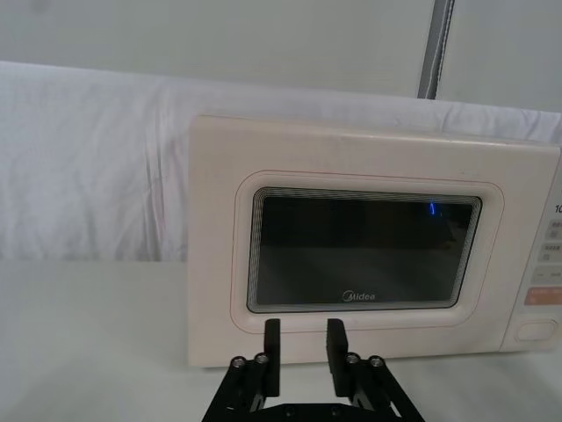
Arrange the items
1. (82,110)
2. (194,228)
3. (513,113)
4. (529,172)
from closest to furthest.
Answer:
(194,228) → (529,172) → (82,110) → (513,113)

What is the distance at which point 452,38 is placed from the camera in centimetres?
85.4

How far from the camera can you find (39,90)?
1.843 feet

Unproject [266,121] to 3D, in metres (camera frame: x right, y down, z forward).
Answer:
(-0.014, -0.073, 0.283)

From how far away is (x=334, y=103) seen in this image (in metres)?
0.626

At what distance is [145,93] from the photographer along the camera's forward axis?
0.584 m

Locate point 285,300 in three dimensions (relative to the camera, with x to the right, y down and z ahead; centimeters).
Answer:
(0.2, 8.5, 33.8)

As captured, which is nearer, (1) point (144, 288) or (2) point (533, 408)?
(2) point (533, 408)

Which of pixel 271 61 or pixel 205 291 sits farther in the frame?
pixel 271 61

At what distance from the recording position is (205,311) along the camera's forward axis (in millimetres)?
318

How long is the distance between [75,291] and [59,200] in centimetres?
20.9

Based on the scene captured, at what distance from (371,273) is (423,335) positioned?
10.0 cm

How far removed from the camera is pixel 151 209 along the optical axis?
63.6cm

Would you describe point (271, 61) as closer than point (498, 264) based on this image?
No

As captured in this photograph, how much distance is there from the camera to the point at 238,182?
285 mm

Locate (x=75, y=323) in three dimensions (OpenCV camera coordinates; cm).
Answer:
(-25.2, 13.6, 41.8)

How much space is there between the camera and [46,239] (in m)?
0.620

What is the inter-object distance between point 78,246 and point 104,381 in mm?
366

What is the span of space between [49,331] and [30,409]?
4.40 inches

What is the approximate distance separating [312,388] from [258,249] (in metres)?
0.156

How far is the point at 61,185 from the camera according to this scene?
1.970 feet

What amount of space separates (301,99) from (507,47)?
629 millimetres

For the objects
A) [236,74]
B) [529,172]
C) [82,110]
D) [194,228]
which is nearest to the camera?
[194,228]
